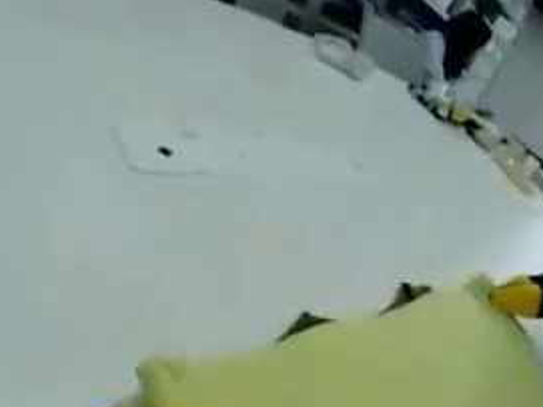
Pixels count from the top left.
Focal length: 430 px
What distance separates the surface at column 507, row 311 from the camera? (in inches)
Close to 13.3 in.
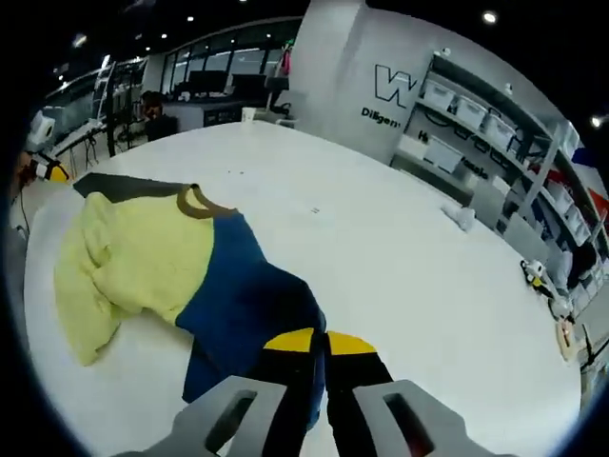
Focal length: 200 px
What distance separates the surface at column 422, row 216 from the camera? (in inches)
Close to 19.5 in.
